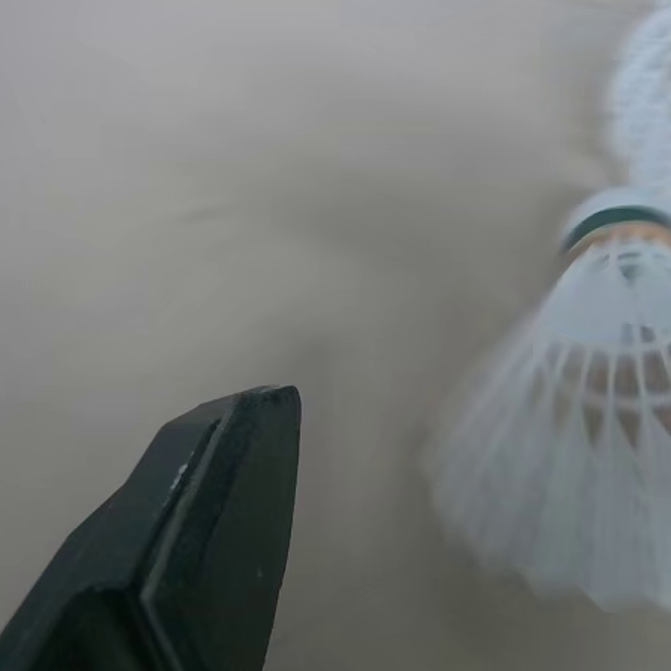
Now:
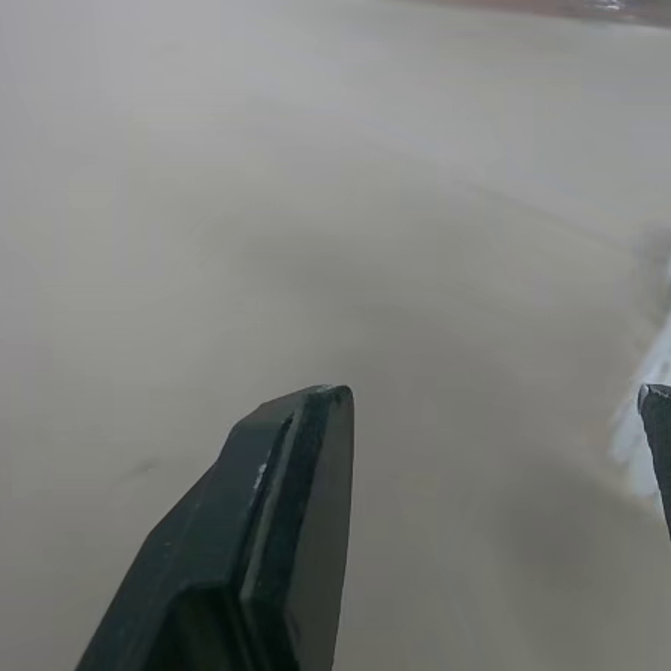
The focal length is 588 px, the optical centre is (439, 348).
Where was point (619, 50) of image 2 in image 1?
out of view
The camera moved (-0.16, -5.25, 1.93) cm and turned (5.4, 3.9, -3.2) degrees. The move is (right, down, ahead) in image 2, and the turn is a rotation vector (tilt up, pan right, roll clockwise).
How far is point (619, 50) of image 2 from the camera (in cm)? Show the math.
In image 1: out of view, so can't triangulate
Depth ≈ 25.6 cm
